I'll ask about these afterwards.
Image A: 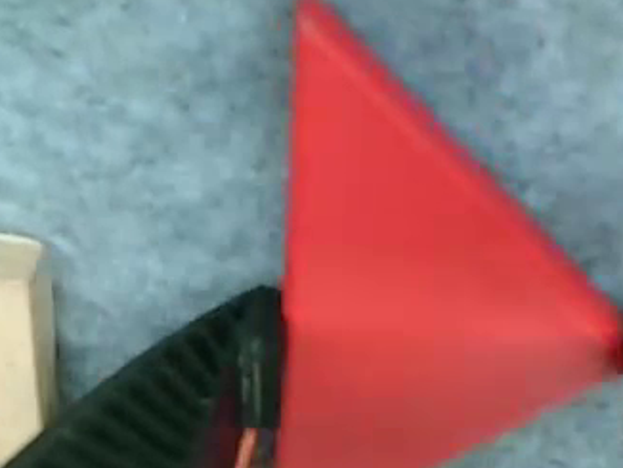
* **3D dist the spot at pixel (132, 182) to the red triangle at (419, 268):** 1.5 in
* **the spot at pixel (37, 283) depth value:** 4.6 in
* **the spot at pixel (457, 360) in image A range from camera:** 4.4 in
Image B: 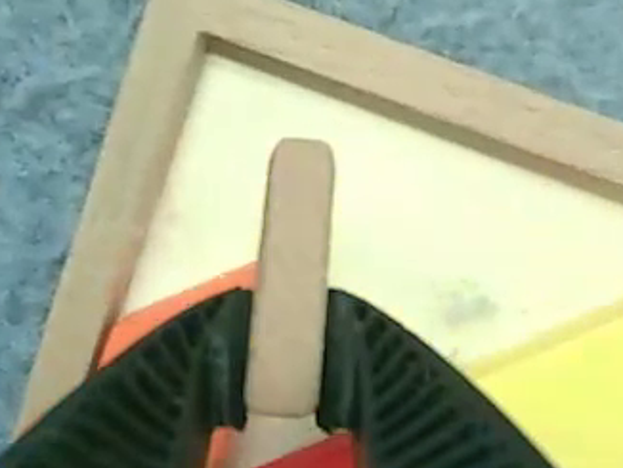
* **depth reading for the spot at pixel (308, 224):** 4.8 in
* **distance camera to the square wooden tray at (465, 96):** 5.4 in
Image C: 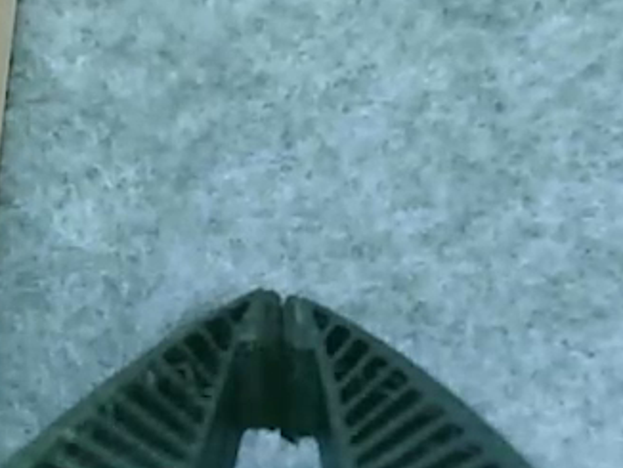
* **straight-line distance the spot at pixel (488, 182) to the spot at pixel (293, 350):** 2.0 in
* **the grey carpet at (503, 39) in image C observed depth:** 5.9 in
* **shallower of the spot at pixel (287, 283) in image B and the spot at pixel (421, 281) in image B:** The spot at pixel (287, 283) in image B
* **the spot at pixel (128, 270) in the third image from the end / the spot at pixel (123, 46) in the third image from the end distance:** 1.4 in
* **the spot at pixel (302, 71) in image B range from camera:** 5.5 in
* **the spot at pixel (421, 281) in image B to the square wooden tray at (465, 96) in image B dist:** 1.3 in
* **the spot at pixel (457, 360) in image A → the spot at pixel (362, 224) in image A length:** 1.0 in
